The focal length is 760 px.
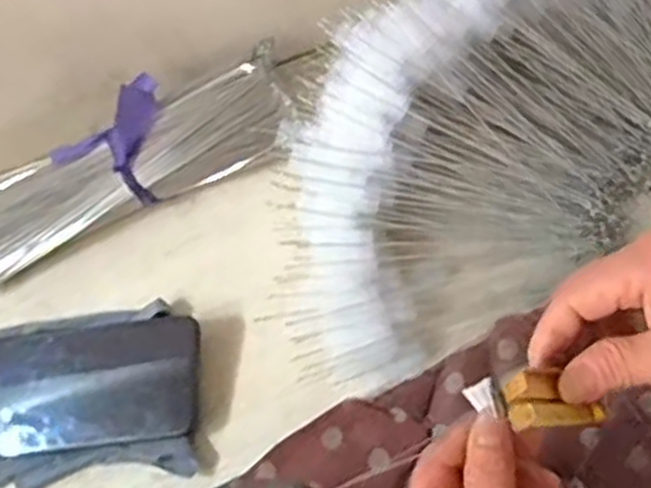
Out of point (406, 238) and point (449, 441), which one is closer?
point (449, 441)

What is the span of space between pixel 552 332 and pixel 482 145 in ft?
0.763

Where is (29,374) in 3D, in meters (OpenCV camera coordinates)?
(-0.188, 0.083, 0.582)

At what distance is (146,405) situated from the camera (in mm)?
549

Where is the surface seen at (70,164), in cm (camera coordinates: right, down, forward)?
(-17.7, -6.1, 60.5)

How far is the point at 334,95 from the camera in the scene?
0.512m

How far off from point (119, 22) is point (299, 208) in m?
0.190

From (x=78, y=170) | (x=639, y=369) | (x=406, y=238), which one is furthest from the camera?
(x=78, y=170)

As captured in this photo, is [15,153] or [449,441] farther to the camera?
[15,153]

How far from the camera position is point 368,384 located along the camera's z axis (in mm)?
523

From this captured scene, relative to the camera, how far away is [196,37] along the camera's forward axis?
598 millimetres

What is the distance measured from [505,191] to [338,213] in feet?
0.381

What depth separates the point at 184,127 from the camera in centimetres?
59.0

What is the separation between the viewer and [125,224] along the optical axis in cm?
64.1

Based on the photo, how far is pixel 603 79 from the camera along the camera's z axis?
0.539 meters

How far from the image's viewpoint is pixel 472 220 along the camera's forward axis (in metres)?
0.530

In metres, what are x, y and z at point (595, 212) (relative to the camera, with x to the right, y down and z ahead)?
(0.191, -0.021, 0.515)

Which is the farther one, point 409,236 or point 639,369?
point 409,236

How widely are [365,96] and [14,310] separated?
0.307m

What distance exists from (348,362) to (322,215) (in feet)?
0.326

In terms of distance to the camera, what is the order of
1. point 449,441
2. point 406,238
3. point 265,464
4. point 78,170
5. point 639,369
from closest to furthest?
point 639,369 → point 449,441 → point 265,464 → point 406,238 → point 78,170

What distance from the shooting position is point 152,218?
0.637 meters

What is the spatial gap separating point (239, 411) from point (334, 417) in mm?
111
